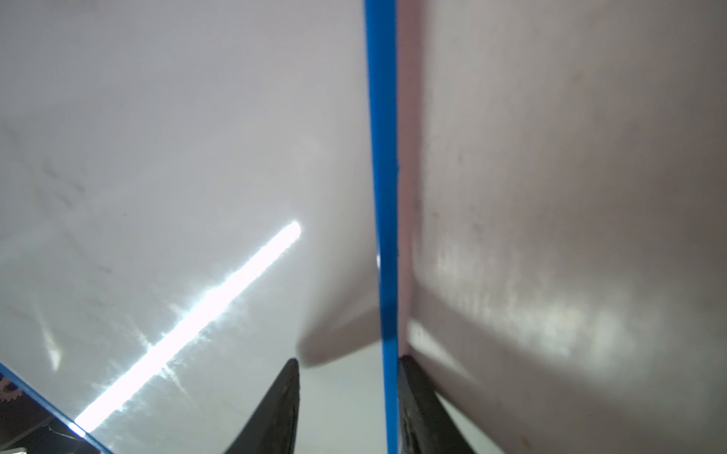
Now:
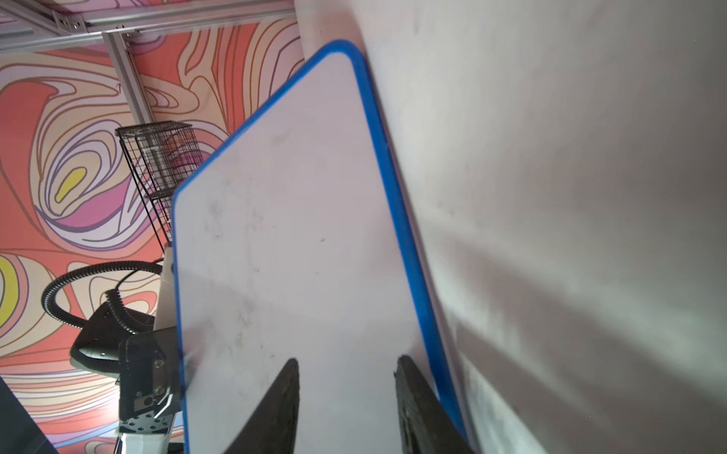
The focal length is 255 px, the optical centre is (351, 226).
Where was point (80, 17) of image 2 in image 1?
out of view
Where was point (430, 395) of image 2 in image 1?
on the gripper
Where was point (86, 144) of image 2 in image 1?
out of view
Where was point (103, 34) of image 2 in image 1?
out of view
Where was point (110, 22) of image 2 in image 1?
out of view
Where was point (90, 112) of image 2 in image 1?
out of view
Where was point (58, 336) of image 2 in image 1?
out of view
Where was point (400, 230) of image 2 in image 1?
moved
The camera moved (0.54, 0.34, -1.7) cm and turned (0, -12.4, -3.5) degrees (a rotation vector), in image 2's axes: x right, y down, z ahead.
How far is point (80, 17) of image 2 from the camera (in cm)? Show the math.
Match in image 1: out of view, so can't triangulate
Estimated depth ≈ 49.0 cm
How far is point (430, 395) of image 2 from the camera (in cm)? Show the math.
Match in image 1: it moves with the camera, so can't triangulate
Estimated depth ≈ 7.6 cm
